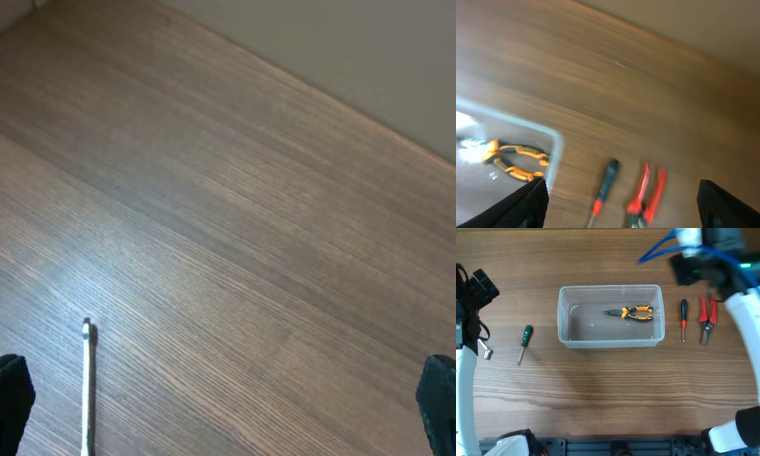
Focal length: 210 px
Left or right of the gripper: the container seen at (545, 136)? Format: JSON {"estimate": "left"}
